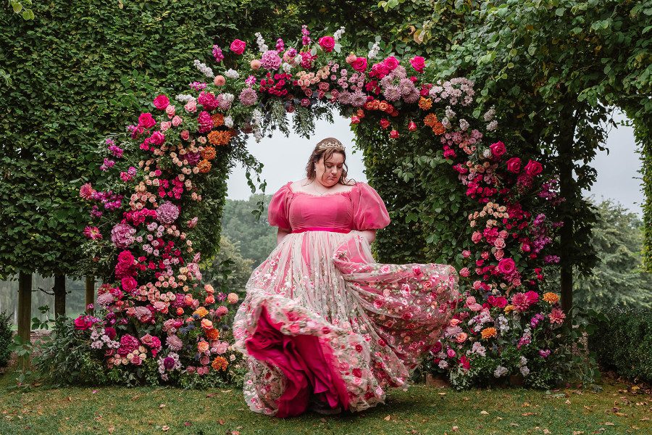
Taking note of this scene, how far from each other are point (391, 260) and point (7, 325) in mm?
5082

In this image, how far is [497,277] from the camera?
5.57 meters

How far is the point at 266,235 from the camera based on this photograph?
3009cm

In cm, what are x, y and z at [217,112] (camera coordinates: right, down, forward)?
(-103, -100, 572)

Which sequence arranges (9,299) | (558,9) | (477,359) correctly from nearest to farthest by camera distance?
1. (558,9)
2. (477,359)
3. (9,299)

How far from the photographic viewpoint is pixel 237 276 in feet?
72.3

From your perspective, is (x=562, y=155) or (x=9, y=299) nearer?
(x=562, y=155)

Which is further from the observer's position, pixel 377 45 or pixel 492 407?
pixel 377 45

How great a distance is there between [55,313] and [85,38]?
3.03 meters

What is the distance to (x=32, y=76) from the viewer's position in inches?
248

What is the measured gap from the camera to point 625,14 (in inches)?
159

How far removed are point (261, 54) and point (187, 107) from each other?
2.87 ft

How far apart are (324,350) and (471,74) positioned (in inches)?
117

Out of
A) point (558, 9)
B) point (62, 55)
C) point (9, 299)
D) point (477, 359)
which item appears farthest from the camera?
point (9, 299)

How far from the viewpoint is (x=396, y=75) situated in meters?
5.58

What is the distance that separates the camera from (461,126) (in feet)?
18.1

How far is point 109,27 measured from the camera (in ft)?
21.8

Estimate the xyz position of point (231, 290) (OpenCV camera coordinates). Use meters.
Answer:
(-0.97, 0.75, 6.16)

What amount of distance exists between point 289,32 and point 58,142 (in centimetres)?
339

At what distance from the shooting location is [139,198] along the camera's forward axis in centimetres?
552

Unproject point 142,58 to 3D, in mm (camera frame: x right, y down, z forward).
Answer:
(-2061, -1784, 6746)

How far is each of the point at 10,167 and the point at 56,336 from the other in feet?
6.17

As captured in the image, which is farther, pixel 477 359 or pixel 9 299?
pixel 9 299
